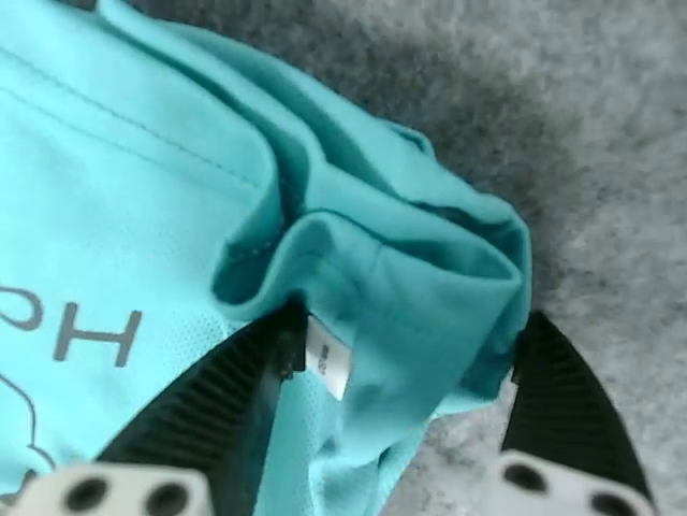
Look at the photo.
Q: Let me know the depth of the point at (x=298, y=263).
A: Approx. 4.3 inches.
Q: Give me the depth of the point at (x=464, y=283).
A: Approx. 3.9 inches.
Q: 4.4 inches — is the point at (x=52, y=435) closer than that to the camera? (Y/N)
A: N.
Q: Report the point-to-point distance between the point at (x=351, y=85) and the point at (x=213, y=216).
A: Approx. 1.7 inches.
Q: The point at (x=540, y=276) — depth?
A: Approx. 4.1 inches.
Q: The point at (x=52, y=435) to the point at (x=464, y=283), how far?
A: Approx. 5.1 inches.
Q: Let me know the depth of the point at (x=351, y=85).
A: Approx. 3.9 inches.
